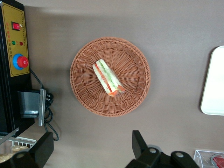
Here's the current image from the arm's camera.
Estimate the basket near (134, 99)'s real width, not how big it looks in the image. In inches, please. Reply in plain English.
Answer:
It measures about 11.4 inches.
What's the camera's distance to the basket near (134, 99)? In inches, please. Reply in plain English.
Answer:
Roughly 20.2 inches from the viewpoint.
